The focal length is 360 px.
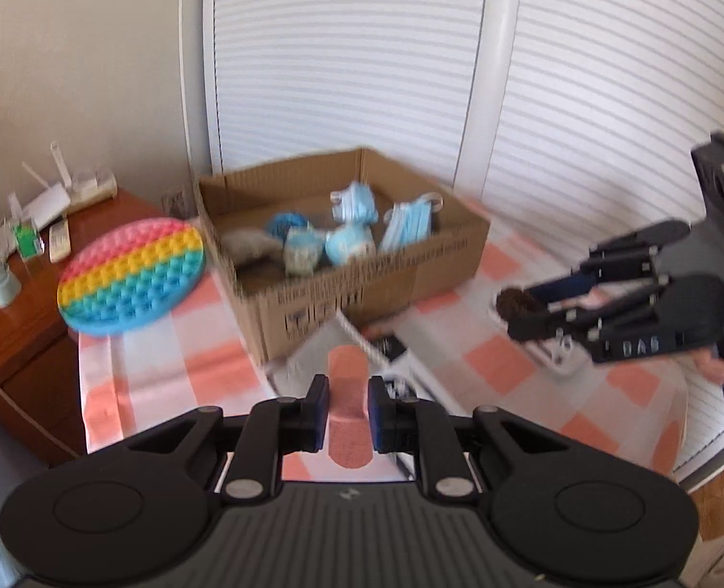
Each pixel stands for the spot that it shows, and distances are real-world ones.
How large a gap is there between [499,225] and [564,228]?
0.410 feet

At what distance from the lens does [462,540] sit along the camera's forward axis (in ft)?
0.149

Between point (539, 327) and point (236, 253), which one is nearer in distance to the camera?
point (539, 327)

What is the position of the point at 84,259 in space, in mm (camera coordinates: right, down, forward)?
(-355, -46, 358)

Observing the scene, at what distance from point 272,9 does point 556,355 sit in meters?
0.836

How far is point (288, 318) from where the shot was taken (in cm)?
26.8

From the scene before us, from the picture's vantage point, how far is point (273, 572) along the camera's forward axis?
0.039 metres

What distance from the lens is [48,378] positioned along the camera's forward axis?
1.309 feet

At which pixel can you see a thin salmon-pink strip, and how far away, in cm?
[348,404], 13.4 cm

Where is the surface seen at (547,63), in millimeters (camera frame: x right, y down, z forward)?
(269, -330, 385)

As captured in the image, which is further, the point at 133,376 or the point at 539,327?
the point at 133,376

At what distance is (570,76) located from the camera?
376 millimetres

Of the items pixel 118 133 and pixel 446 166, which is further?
pixel 118 133

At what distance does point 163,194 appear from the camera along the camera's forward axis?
91.0cm

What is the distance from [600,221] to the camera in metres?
0.465

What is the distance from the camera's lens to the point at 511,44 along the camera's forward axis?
1.303ft

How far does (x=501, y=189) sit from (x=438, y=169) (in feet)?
0.441

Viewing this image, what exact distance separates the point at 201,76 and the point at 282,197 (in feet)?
2.181

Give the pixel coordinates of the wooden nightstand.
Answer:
[17, 312]
